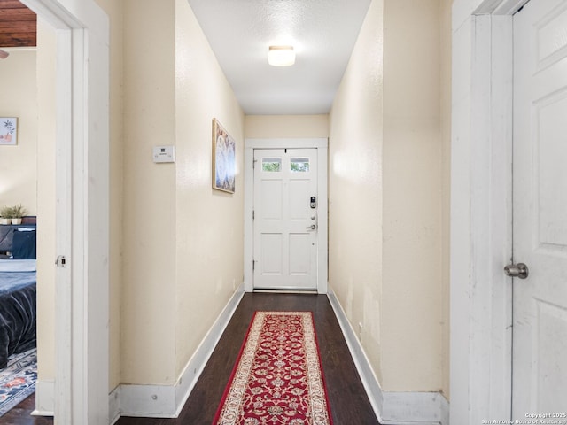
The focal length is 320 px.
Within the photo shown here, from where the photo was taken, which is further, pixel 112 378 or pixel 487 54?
pixel 112 378

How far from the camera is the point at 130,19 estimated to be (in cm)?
173

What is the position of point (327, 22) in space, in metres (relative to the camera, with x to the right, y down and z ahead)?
(0.30, -1.30, 2.17)

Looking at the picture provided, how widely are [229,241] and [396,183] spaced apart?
206 cm

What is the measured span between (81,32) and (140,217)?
0.90 m

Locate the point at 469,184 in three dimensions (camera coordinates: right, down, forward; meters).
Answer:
(0.80, -0.12, 1.36)

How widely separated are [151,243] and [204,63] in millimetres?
1396

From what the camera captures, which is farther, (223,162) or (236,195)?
(236,195)

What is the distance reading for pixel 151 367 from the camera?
169 cm

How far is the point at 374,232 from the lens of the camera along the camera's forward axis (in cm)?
185

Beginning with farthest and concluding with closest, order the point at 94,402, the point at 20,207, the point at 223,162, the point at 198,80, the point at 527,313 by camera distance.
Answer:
the point at 20,207
the point at 223,162
the point at 198,80
the point at 94,402
the point at 527,313

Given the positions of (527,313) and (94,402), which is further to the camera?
(94,402)

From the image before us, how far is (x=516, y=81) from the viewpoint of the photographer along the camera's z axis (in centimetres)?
129

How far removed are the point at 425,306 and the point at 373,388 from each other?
0.58 meters

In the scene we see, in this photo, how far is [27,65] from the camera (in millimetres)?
3756

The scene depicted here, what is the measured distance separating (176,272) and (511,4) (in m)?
1.94

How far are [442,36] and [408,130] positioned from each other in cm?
50

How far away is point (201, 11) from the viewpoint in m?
2.04

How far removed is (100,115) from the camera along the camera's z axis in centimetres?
153

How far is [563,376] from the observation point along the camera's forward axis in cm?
108

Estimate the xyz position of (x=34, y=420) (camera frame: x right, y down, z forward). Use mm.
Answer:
(-1285, 1074, 1638)

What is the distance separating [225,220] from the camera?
3.13 metres

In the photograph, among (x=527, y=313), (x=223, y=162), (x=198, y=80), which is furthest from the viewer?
(x=223, y=162)
